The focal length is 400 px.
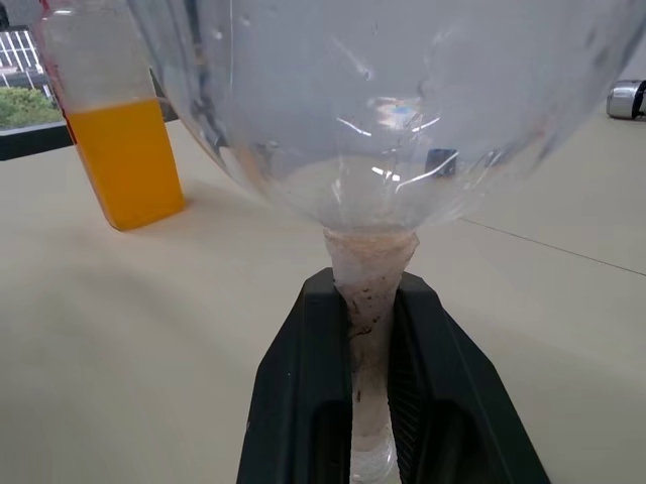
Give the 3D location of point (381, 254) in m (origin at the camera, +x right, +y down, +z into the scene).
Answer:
(0.011, 0.002, 0.069)

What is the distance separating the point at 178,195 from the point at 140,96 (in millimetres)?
76

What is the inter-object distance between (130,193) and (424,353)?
0.902ft

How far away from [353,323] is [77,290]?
228 mm

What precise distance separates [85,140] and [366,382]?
0.260 m

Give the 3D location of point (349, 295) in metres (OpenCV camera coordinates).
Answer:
(0.006, 0.010, 0.075)

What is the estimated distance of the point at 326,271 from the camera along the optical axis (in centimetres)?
8.3

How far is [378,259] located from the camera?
70 mm

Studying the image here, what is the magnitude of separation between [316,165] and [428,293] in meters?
0.033

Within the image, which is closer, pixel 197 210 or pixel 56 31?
pixel 56 31

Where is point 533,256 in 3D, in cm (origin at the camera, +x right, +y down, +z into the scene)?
(12.0, 0.8, 22.0)

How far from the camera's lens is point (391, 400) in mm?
77

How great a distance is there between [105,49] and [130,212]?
0.108 m

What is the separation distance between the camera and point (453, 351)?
0.213 ft

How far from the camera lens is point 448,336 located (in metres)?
0.067

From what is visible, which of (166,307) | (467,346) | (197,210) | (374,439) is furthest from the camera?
(197,210)

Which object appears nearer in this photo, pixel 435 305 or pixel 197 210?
pixel 435 305

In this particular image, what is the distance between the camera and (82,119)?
0.254 metres

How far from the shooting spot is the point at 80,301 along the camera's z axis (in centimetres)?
23.0

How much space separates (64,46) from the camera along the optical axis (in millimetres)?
233

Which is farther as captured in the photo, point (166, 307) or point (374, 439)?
point (166, 307)

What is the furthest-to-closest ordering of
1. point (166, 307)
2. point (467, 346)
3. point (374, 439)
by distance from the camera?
point (166, 307)
point (374, 439)
point (467, 346)

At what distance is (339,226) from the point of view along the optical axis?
66mm
